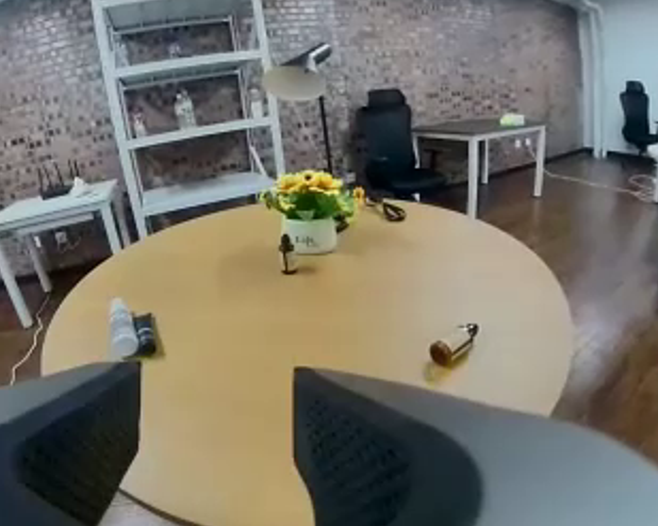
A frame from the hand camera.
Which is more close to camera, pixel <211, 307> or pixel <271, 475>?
pixel <271, 475>
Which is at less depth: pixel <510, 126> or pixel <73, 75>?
pixel <73, 75>
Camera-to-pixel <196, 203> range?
1.83 m
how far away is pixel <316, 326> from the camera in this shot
0.51 m
